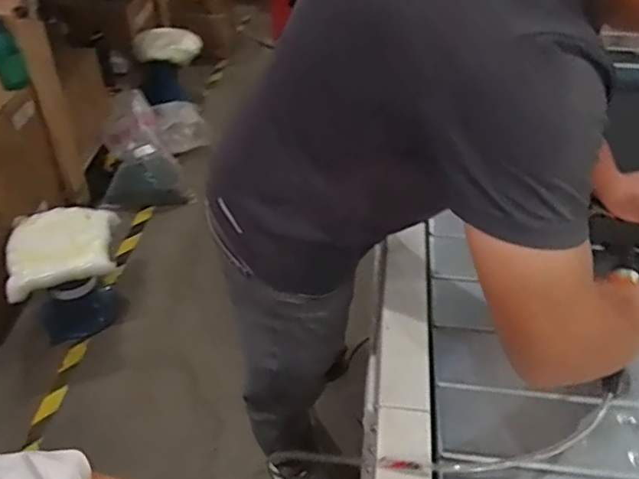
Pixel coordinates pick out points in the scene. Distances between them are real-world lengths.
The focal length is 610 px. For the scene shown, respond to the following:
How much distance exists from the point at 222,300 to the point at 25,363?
0.640 metres

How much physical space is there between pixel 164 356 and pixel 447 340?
1.267m

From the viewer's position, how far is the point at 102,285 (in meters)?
1.870

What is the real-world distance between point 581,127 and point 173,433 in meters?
1.488

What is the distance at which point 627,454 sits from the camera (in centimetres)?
71.9

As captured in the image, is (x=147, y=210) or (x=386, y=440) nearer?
(x=386, y=440)

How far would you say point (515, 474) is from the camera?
0.696m

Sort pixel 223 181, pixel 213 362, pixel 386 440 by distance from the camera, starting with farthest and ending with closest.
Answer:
pixel 213 362 > pixel 223 181 > pixel 386 440

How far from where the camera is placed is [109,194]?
2345 mm

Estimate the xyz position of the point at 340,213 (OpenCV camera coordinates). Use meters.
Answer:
(0.024, -0.030, 0.700)

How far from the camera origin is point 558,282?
518mm

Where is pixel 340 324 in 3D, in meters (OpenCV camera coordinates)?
(0.033, 0.131, 0.934)

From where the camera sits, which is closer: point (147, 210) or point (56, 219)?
point (56, 219)

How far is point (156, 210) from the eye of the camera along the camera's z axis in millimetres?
2342

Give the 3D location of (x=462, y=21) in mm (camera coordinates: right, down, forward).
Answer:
(118, -180, 506)

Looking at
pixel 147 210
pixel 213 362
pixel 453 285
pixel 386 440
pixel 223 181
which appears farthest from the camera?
pixel 147 210

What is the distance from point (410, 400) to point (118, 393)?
1.236 m

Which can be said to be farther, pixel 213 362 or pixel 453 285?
pixel 213 362

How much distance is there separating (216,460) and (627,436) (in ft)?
3.625

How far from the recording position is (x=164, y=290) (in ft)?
6.804

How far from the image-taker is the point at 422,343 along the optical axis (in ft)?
2.763

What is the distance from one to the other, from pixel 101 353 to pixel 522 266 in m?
1.590

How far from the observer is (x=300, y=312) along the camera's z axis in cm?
88.4
